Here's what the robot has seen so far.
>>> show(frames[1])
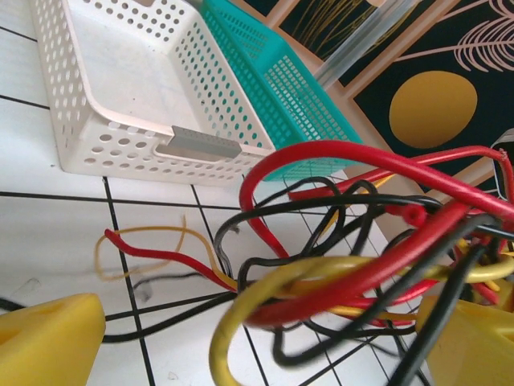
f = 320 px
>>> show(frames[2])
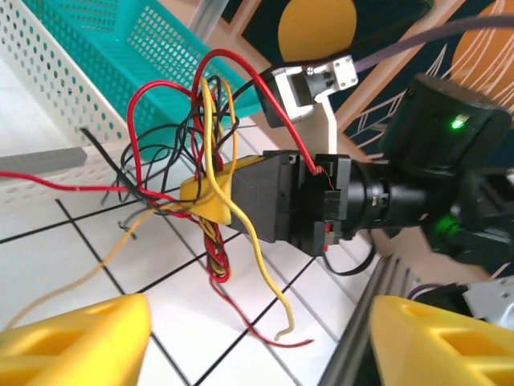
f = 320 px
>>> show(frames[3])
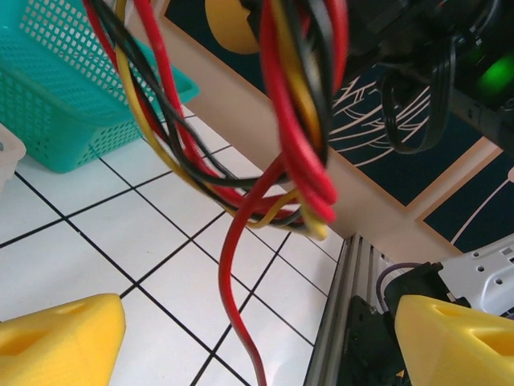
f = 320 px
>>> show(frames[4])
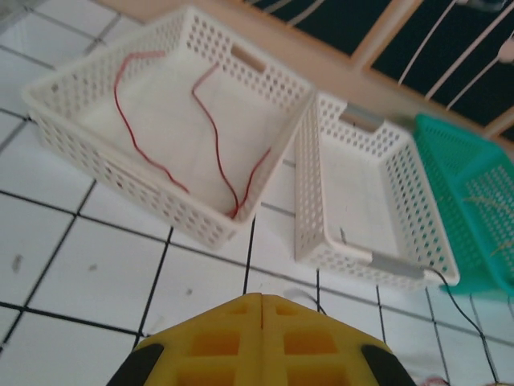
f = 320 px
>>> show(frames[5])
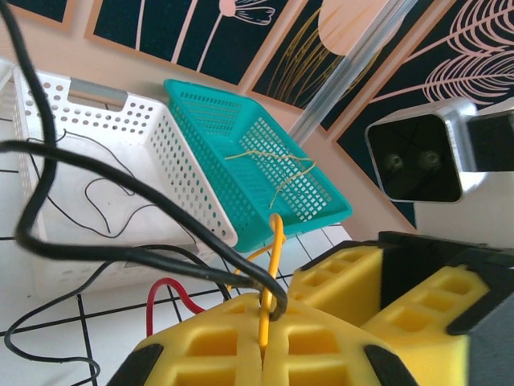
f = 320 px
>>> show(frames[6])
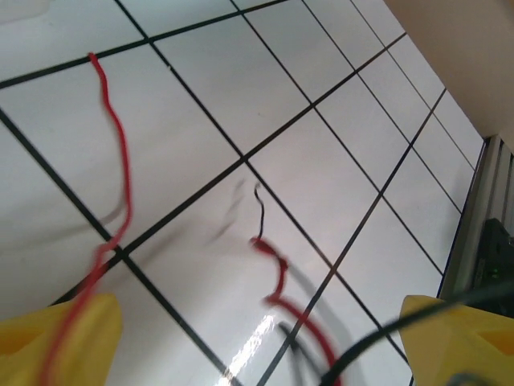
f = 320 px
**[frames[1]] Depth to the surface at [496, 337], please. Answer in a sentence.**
The range from the camera to the surface at [496, 337] is 6.7 centimetres.

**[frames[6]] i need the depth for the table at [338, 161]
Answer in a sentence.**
From where the picture was taken, the table at [338, 161] is about 27.0 centimetres away.

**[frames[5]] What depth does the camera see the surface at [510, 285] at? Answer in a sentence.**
The distance from the camera to the surface at [510, 285] comes out to 10.1 centimetres.

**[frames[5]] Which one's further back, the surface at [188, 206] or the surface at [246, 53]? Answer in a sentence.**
For the surface at [188, 206] versus the surface at [246, 53], the deeper object is the surface at [246, 53].

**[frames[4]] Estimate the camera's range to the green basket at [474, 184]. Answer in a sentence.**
The distance from the camera to the green basket at [474, 184] is 69.8 centimetres.

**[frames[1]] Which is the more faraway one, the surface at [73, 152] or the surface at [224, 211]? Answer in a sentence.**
Between the surface at [73, 152] and the surface at [224, 211], the more distant from the lens is the surface at [224, 211].

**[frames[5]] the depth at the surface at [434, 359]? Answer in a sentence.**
Looking through the camera, the surface at [434, 359] is about 8.6 centimetres away.

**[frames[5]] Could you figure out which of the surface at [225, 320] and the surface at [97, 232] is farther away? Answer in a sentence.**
When the surface at [225, 320] and the surface at [97, 232] are compared by camera distance, the farther is the surface at [97, 232].

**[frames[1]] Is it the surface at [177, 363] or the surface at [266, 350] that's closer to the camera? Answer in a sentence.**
Comparing the surface at [177, 363] with the surface at [266, 350], the nearer to the camera is the surface at [177, 363].

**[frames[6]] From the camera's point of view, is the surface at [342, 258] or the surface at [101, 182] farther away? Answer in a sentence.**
Looking at the surface at [101, 182] and the surface at [342, 258], the one further back is the surface at [342, 258].

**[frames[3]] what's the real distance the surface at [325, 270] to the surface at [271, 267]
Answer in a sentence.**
The distance separating the surface at [325, 270] and the surface at [271, 267] is roughly 11.9 centimetres.

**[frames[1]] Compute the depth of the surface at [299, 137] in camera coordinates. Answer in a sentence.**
The surface at [299, 137] has a depth from the camera of 39.3 centimetres.

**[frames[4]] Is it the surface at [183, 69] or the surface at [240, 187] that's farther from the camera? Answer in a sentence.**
Comparing the surface at [183, 69] with the surface at [240, 187], the object at greater depth is the surface at [183, 69].

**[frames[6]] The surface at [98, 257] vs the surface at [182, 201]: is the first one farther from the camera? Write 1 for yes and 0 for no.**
0

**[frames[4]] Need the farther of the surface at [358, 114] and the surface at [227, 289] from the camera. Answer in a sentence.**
Between the surface at [358, 114] and the surface at [227, 289], the object deeper in the scene is the surface at [358, 114].

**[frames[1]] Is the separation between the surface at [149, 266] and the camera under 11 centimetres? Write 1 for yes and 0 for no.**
0

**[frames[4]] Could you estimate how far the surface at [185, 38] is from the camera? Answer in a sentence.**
Looking through the camera, the surface at [185, 38] is about 54.3 centimetres away.

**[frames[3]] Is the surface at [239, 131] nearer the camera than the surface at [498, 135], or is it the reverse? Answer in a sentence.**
Measured from the camera, the closer of the surface at [239, 131] and the surface at [498, 135] is the surface at [498, 135].

